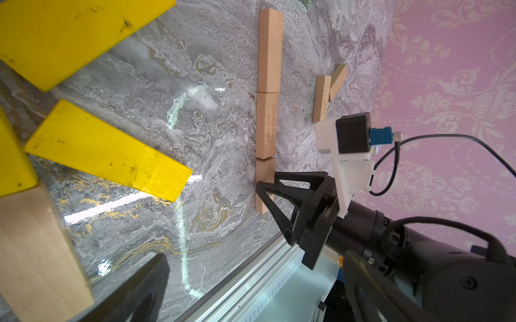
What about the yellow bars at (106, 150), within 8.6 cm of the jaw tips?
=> no
